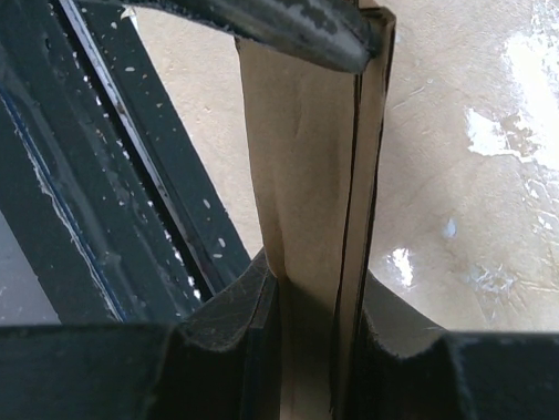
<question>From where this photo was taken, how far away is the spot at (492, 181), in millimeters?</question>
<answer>About 194 mm.</answer>
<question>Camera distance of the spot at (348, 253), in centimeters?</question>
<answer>About 9.1 cm.</answer>
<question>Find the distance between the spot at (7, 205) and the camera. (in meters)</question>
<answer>About 0.299 m.</answer>
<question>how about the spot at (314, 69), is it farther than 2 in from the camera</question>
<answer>Yes.</answer>
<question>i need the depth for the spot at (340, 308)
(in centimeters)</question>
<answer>About 9.1 cm.</answer>
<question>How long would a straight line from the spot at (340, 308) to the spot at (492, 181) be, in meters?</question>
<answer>About 0.138 m.</answer>
